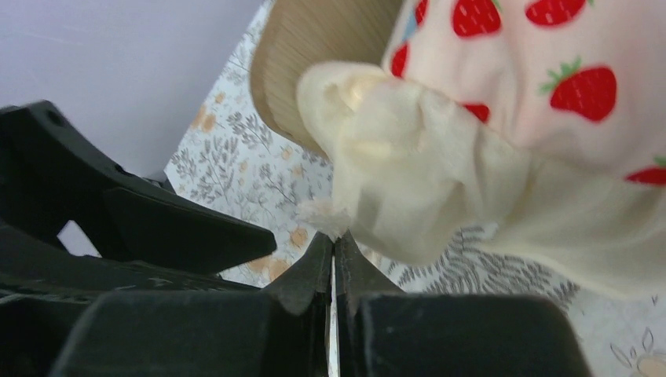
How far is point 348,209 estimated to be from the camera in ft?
0.45

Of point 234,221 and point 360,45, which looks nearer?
point 234,221

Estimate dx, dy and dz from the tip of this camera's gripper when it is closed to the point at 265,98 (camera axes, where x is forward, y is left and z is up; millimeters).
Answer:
(11, 32, 63)

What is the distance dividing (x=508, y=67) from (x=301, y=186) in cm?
24.9

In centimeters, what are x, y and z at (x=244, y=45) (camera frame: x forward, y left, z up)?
(46.3, 12.5, 20.1)

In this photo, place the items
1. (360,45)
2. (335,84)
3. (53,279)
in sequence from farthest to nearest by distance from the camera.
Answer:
(360,45) > (335,84) > (53,279)

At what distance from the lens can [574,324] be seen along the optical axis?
18.4cm

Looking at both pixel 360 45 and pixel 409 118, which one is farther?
pixel 360 45

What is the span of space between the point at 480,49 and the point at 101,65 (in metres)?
0.49

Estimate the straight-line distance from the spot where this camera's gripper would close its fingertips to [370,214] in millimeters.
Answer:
25

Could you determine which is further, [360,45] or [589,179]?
[360,45]

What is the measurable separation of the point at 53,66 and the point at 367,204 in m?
0.47

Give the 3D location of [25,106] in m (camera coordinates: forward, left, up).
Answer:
(0.129, 0.119, 0.033)

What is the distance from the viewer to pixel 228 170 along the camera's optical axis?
41.1 cm

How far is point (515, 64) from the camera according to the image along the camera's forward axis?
0.10m

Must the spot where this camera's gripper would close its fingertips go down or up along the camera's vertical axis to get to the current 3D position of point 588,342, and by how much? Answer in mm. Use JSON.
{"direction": "down", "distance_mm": 61}

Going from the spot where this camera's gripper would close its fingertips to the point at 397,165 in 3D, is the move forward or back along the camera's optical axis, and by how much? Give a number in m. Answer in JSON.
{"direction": "back", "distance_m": 0.030}

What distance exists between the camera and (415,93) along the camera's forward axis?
0.10 meters

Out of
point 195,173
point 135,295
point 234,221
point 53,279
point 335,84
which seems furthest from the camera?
point 195,173

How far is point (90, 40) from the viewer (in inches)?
16.20

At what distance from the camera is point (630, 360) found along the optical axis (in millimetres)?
168

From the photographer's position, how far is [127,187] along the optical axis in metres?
0.15

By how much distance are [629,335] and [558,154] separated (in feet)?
0.46

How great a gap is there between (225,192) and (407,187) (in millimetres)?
326

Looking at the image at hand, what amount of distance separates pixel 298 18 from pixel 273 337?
0.532 ft

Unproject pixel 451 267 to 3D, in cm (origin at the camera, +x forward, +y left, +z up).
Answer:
(22.9, -7.8, -5.1)

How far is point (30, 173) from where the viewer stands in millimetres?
134
